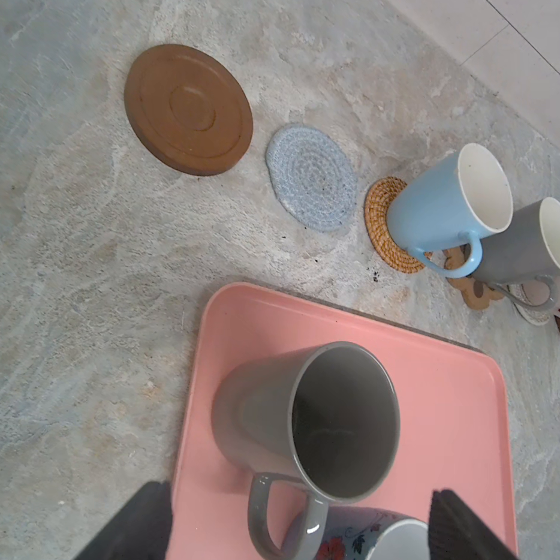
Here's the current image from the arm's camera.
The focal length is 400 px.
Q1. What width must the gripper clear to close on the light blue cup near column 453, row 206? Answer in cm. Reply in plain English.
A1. It's about 8.6 cm across.

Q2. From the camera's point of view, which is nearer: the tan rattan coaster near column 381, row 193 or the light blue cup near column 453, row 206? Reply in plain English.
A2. Should be the light blue cup.

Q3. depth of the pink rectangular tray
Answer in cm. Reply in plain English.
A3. Approximately 41.3 cm.

